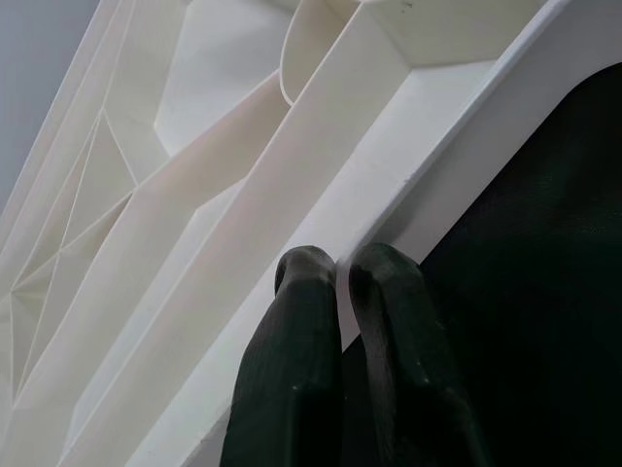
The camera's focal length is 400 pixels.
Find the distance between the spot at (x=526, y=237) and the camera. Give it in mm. 97
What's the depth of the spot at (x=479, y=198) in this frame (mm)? 112
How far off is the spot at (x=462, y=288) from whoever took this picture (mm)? 104
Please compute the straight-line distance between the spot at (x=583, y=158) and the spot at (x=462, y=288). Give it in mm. 43
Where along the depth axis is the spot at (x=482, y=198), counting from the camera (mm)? 111
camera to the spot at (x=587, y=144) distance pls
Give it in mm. 95
